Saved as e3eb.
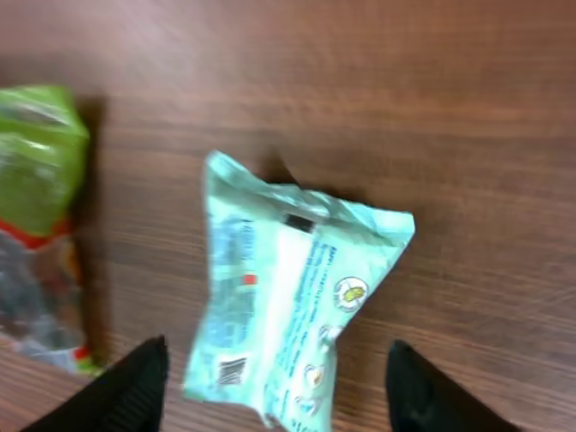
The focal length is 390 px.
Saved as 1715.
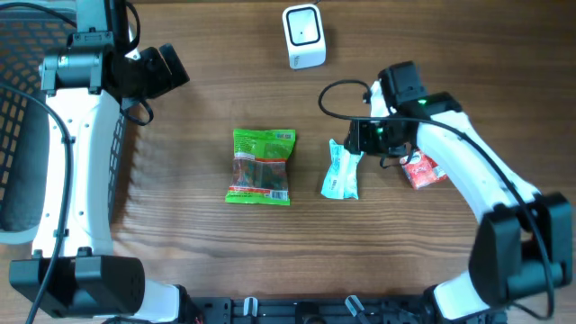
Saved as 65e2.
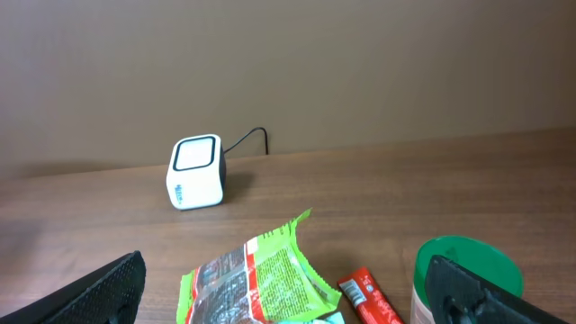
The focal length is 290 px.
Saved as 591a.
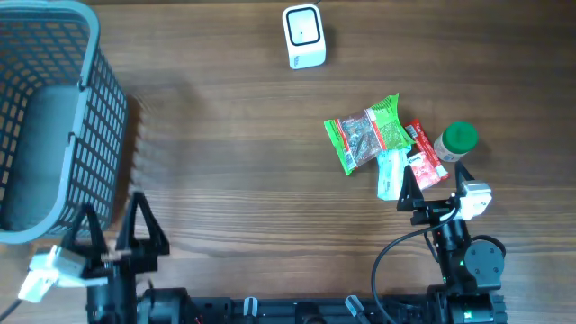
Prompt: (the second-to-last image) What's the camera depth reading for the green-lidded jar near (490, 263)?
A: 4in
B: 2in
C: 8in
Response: C

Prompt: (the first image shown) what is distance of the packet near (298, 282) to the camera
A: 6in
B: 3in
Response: A

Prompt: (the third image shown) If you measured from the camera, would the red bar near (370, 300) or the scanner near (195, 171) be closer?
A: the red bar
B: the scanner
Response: A

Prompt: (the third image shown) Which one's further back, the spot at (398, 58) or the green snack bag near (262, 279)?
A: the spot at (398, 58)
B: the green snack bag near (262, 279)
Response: A

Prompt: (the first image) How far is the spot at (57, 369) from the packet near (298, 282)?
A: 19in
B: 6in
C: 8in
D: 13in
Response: C

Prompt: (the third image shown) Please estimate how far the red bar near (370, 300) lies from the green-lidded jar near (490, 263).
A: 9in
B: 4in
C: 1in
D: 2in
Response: B

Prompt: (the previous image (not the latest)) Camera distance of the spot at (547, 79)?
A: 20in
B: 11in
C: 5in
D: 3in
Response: A

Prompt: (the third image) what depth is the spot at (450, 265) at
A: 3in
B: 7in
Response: A

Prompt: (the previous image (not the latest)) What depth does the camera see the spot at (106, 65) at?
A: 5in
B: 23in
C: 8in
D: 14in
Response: B

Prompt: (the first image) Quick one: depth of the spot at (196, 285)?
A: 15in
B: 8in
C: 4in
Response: B

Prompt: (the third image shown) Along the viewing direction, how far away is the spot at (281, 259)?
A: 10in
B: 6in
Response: A

